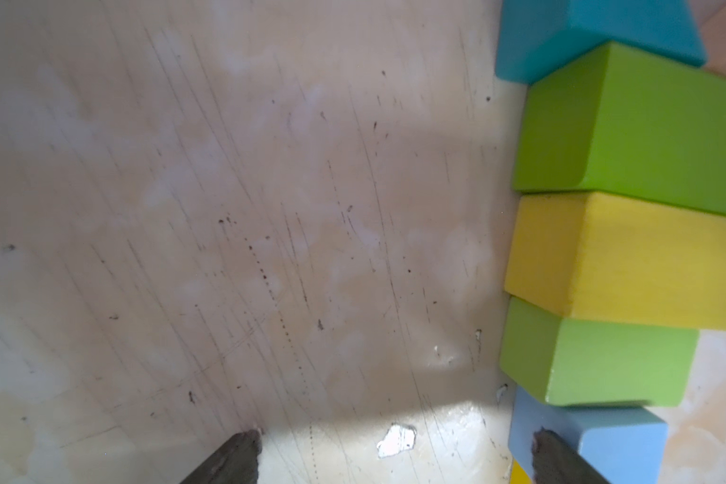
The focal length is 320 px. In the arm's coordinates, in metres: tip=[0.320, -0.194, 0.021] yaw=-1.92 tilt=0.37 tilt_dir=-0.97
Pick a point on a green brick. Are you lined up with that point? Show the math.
Green brick: pixel (639, 126)
Going straight down, the gripper lands at: (382, 430)
Error right in the image ~ 0.055 m
Error up in the image ~ 0.084 m
Image right, in the arm's axes = (cos(yaw), sin(yaw)) = (cos(-1.92), sin(-1.92)) = (-0.342, -0.940)
Image up, in the arm's axes = (-sin(yaw), cos(yaw)) = (0.940, -0.342)
Move = error right * image right + error up * image up = 0.055 * (-0.342, -0.940) + 0.084 * (0.940, -0.342) = (0.060, -0.080) m
Goal = tip + move = (0.320, -0.194) + (0.060, -0.080) = (0.380, -0.274) m
Distance to move = sqrt(0.060**2 + (-0.080)**2) = 0.100 m
Lined up (within 0.02 m)? 0.100 >= 0.02, so no
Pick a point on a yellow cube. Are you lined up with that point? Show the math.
Yellow cube: pixel (614, 258)
Going straight down, the gripper lands at: (382, 430)
Error right in the image ~ 0.052 m
Error up in the image ~ 0.055 m
Image right, in the arm's axes = (cos(yaw), sin(yaw)) = (cos(-1.92), sin(-1.92)) = (-0.342, -0.940)
Image up, in the arm's axes = (-sin(yaw), cos(yaw)) = (0.940, -0.342)
Move = error right * image right + error up * image up = 0.052 * (-0.342, -0.940) + 0.055 * (0.940, -0.342) = (0.034, -0.068) m
Goal = tip + move = (0.320, -0.194) + (0.034, -0.068) = (0.354, -0.262) m
Distance to move = sqrt(0.034**2 + (-0.068)**2) = 0.076 m
Lined up (within 0.02 m)? 0.076 >= 0.02, so no
